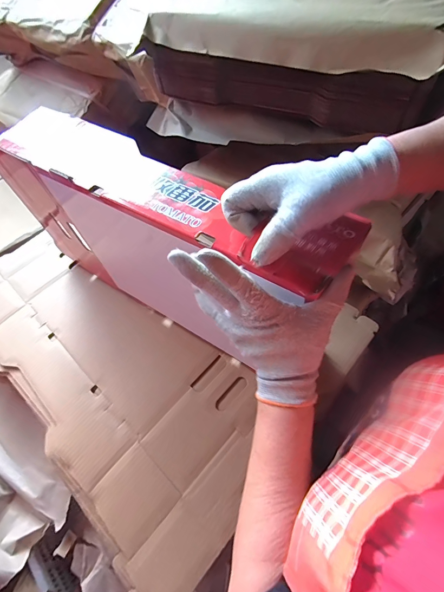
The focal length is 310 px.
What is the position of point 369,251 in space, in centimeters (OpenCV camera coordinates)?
(29.0, -9.0, 59.0)

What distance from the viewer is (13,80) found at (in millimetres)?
1033

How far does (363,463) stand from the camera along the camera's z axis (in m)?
0.225

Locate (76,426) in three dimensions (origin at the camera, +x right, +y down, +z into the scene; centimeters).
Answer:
(-22.7, 20.4, 52.7)

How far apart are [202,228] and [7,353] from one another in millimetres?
518

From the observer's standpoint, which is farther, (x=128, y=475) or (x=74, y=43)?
(x=74, y=43)

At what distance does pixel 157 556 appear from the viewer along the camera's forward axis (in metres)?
0.422

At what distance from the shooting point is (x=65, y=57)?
32.01 inches

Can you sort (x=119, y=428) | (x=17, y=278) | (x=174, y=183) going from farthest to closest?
1. (x=17, y=278)
2. (x=119, y=428)
3. (x=174, y=183)

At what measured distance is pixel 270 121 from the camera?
59.5cm

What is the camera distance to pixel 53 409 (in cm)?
55.1

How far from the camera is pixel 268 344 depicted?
26.7 cm

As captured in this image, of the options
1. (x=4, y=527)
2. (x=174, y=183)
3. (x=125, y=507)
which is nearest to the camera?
(x=174, y=183)

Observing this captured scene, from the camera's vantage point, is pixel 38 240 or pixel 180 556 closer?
pixel 180 556

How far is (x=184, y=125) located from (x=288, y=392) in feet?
2.092

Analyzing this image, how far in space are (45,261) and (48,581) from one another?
2.853 ft

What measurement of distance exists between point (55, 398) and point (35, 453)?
14.5cm

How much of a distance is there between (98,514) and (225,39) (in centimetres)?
75.1

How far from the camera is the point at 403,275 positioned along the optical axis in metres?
0.632

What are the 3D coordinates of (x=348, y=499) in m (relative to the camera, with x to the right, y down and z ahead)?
(0.082, 0.129, 0.201)

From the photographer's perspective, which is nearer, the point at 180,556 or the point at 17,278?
the point at 180,556

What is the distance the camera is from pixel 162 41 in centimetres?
54.1

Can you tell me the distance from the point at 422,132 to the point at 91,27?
2.755 ft
